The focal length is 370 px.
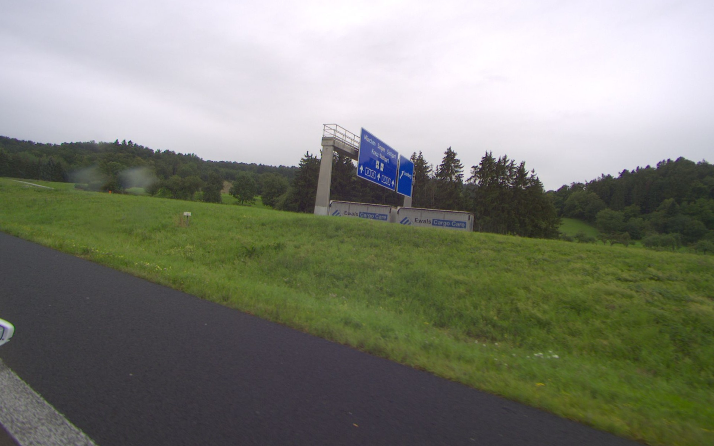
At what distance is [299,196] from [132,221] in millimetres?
58642

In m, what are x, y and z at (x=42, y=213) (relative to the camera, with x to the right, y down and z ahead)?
(-17.25, -1.02, 19.99)

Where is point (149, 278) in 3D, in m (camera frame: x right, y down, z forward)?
(-4.43, 0.93, 7.77)

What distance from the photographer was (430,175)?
7862 centimetres

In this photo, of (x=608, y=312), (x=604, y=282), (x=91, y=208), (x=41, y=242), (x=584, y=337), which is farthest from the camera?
(x=91, y=208)

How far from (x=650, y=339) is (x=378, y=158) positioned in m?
29.3

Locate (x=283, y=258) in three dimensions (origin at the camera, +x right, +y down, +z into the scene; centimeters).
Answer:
(-232, 76, 1127)

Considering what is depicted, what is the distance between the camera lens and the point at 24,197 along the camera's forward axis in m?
27.1

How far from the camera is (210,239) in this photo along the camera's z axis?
13.9m

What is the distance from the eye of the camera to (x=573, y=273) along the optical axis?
33.1ft

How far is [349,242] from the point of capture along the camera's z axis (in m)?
13.7

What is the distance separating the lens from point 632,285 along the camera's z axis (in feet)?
28.5

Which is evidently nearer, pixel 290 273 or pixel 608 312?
pixel 608 312

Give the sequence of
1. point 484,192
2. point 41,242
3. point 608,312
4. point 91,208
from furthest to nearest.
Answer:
point 484,192 > point 91,208 > point 41,242 > point 608,312

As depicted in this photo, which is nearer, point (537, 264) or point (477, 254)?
point (537, 264)

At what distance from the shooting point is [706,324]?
6.75m

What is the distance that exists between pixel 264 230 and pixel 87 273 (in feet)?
27.0

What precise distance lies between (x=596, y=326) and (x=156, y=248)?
42.5 feet

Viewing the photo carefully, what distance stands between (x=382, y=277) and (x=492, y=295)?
2.77 meters

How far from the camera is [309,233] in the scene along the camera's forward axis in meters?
14.9

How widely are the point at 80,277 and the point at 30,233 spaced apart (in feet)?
24.6

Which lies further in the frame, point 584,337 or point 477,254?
point 477,254

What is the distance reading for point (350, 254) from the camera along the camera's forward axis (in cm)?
1182
